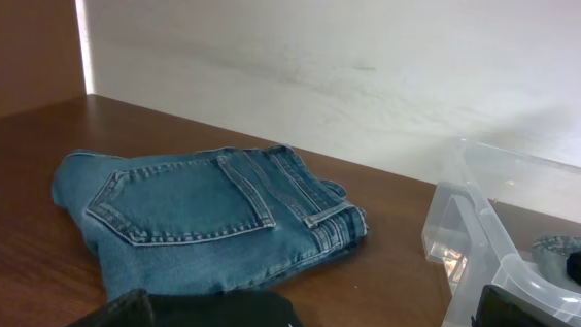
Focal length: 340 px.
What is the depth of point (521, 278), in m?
0.210
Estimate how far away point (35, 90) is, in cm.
56.6
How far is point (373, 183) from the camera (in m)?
0.578
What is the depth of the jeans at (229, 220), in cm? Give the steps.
Actual size ≈ 28.0 cm
Edge pixels: (77, 225), (363, 217)
Size in the image = √((363 - 77)² + (225 - 217)²) = 286 px
Distance from the camera = focal length · actual size / size in the image = 340 · 28.0 / 286 = 33.3 cm
